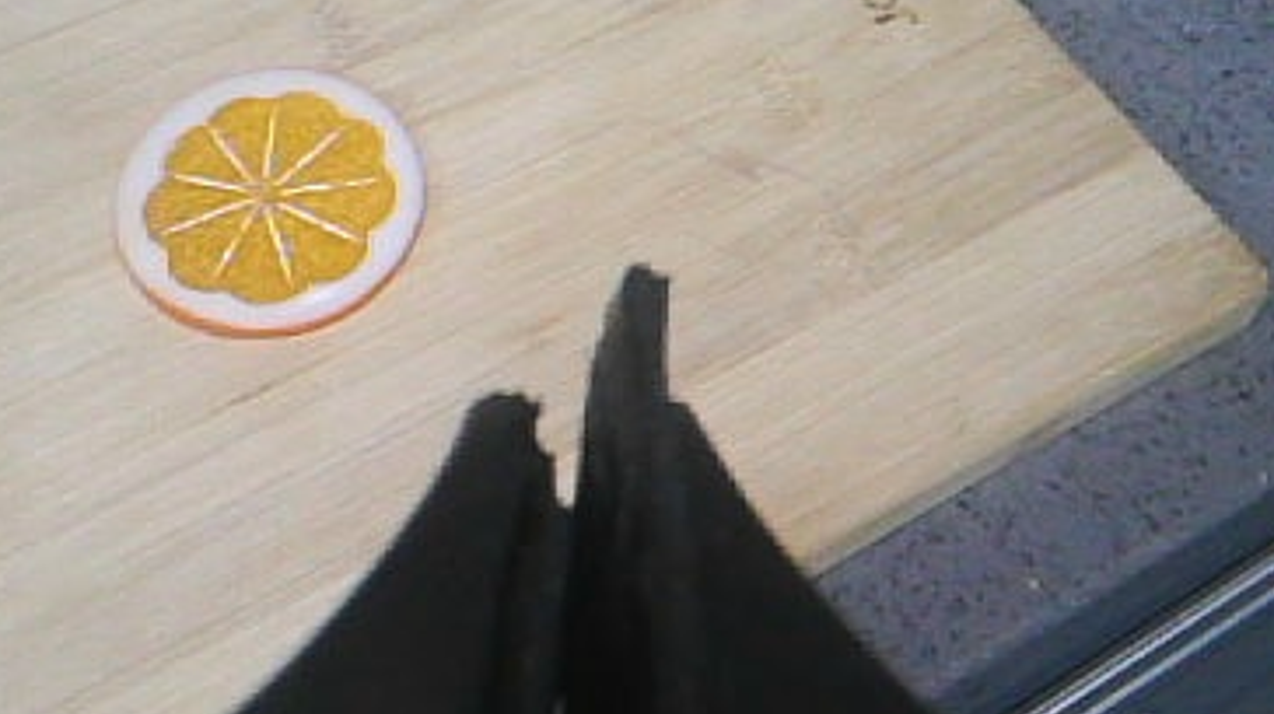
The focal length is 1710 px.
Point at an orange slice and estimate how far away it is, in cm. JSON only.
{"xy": [271, 194], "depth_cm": 32.3}
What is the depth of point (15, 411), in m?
0.299
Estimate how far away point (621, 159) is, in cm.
33.5
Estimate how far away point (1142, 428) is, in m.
0.318
